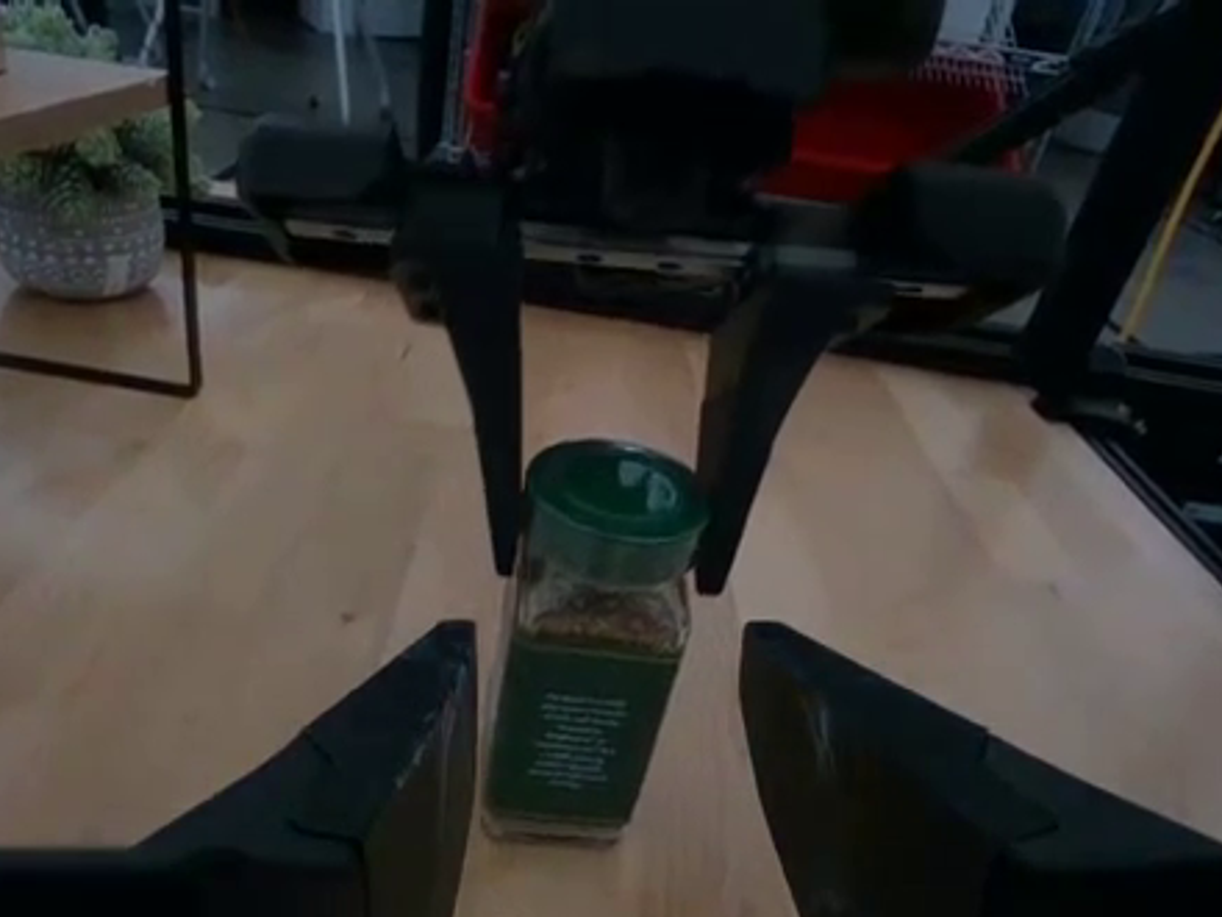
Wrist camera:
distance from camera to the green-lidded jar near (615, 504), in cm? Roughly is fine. approximately 20 centimeters
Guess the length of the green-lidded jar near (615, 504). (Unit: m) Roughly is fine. approximately 0.10 meters
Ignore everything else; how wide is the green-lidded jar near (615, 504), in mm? approximately 39 millimeters
